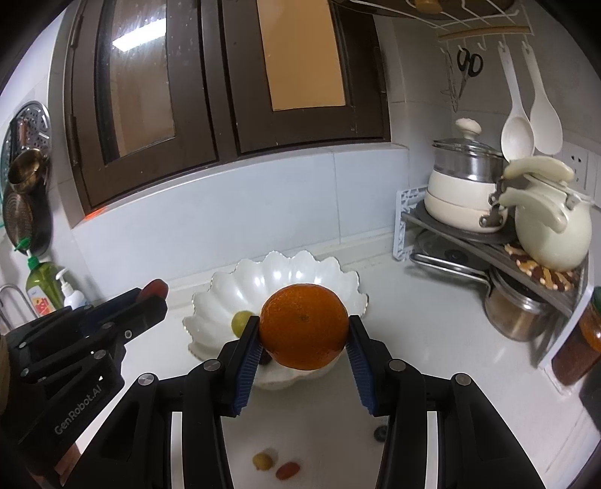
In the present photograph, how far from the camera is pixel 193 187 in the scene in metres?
0.371

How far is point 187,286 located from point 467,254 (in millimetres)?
623

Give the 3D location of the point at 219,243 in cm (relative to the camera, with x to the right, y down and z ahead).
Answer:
(-16.7, -3.0, 43.7)

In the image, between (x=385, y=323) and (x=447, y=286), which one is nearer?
(x=385, y=323)

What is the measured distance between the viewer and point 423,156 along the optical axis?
1.505ft

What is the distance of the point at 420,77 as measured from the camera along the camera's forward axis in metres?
0.353

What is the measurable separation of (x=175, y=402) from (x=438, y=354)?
34.7 centimetres

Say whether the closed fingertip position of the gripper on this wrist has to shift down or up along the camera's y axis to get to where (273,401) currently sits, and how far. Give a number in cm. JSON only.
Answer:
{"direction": "down", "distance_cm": 15.4}

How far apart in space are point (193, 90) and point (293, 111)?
0.710ft

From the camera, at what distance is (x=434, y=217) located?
1.215 ft

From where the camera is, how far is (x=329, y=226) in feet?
1.598

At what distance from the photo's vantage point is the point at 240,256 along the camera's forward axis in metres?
0.464

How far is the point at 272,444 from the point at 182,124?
0.555m

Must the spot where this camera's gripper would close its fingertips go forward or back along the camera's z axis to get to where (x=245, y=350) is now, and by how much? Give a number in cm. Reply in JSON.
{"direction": "back", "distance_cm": 4.0}

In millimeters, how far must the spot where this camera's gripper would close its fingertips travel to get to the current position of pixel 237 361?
55

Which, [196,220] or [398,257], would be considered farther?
[398,257]

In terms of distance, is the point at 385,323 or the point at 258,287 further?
the point at 258,287

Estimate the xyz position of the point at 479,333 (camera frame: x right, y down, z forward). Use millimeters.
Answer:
(298, 125, 294)

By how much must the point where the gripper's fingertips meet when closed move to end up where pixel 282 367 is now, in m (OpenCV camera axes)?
(-0.032, 0.117, 0.173)

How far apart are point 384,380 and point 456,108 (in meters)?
0.520

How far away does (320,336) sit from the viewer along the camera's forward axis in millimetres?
99

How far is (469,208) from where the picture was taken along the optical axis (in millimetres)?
298

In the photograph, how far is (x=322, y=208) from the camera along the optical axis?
1.512 feet

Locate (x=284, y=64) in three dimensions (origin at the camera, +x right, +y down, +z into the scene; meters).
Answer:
(-0.040, -0.410, 0.362)

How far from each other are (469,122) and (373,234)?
0.333m
